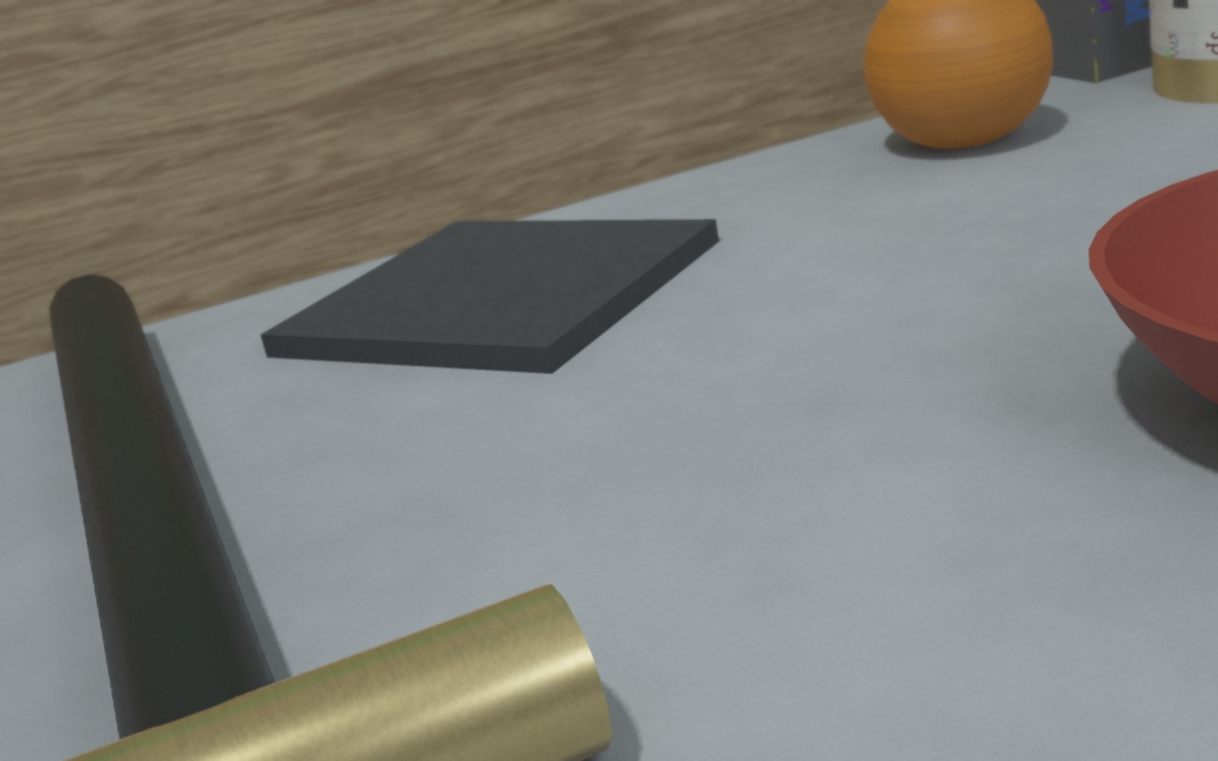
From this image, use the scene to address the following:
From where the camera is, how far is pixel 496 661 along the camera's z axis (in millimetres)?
211

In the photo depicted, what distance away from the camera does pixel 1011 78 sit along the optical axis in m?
0.467

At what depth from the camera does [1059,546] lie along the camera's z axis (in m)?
0.258

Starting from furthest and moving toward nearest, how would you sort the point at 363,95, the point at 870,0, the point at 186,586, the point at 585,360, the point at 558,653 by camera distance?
the point at 870,0 → the point at 363,95 → the point at 585,360 → the point at 186,586 → the point at 558,653

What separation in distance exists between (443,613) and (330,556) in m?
0.040

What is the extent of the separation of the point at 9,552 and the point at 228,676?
0.138 m

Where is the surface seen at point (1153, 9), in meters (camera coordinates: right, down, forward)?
(0.188, -0.128, 0.506)

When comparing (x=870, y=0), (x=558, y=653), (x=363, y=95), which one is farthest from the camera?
(x=870, y=0)

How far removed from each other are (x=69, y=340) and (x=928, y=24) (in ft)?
0.908

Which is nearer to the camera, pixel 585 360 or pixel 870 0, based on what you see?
pixel 585 360

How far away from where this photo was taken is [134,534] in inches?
10.60

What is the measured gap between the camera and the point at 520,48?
0.852 meters

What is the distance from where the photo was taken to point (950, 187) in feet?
1.509

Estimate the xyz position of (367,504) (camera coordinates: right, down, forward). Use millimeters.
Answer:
(-53, 27, 323)

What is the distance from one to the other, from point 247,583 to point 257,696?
9.3 cm

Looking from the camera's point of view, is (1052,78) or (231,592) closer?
(231,592)

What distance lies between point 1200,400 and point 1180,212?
0.145 ft

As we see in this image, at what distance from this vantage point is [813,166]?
51.0 centimetres

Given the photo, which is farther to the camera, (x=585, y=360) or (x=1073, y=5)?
(x=1073, y=5)

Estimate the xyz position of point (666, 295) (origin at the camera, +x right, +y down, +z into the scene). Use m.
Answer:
(0.016, -0.024, 0.414)

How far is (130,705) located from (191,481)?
3.41 inches

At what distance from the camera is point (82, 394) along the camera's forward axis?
0.352 metres

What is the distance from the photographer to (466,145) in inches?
33.71
